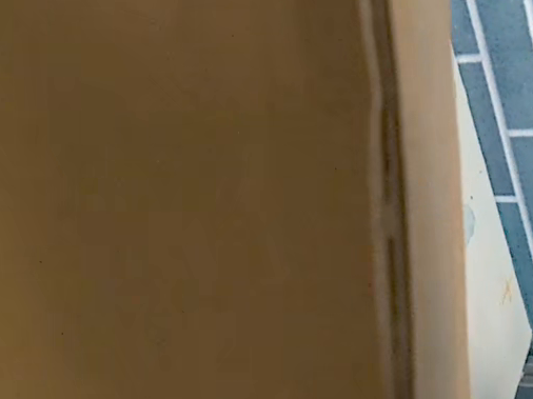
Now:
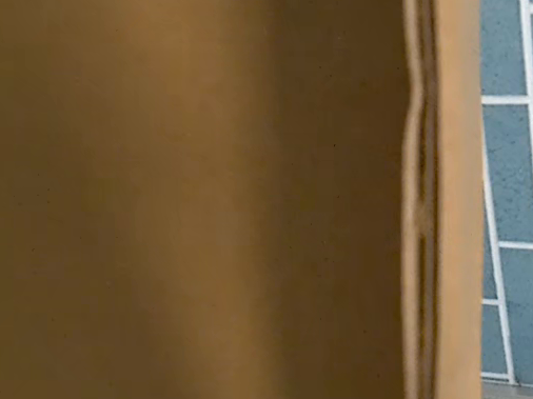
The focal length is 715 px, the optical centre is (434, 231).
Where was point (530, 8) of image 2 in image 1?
out of view
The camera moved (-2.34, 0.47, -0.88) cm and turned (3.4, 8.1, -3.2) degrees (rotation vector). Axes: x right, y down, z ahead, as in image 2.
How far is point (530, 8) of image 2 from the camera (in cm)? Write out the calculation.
In image 1: out of view, so can't triangulate
Depth ≈ 47.3 cm
